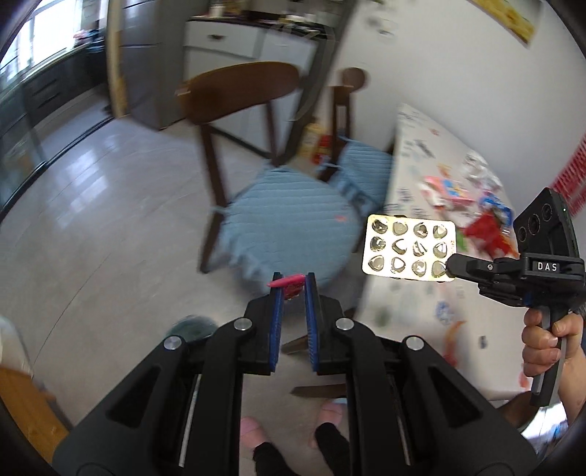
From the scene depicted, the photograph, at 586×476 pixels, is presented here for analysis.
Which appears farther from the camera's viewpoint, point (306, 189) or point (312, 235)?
point (306, 189)

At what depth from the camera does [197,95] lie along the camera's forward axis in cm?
38.8

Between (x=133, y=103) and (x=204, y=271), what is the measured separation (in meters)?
1.695

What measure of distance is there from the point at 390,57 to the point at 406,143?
0.824 metres

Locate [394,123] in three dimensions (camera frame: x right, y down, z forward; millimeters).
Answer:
(638, -674, 1232)

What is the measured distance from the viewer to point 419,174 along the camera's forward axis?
1.720 feet

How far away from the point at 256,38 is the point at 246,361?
4.481ft

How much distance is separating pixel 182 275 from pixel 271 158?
0.643 m

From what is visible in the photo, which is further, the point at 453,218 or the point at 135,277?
the point at 135,277

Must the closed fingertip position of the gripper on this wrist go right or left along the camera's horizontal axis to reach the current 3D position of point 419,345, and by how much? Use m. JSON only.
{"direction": "right", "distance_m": 0.041}

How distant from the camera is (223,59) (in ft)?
3.463

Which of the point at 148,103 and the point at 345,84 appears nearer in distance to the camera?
the point at 345,84

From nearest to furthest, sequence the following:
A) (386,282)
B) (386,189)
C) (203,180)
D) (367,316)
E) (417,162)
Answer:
1. (367,316)
2. (386,282)
3. (417,162)
4. (386,189)
5. (203,180)

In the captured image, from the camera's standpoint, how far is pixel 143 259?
0.897 m

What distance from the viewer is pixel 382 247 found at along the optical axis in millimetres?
178

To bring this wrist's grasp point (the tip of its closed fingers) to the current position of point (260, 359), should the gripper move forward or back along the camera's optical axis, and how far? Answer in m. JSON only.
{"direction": "back", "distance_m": 0.069}

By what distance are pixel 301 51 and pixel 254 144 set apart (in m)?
0.726

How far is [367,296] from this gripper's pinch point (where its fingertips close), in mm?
200

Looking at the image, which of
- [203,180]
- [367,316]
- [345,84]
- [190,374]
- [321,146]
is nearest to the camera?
[190,374]

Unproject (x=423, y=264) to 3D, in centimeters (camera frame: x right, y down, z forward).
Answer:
(10.4, 2.9, 16.0)

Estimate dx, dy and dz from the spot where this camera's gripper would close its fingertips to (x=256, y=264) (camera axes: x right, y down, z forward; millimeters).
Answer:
(-104, 62, 477)

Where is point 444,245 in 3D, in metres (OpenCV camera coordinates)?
(0.123, 0.014, 0.155)

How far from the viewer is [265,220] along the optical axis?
68.6 cm

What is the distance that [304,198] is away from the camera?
2.557ft

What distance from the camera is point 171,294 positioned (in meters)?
0.852

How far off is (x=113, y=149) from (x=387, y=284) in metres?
1.928

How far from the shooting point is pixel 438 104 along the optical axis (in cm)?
99.7
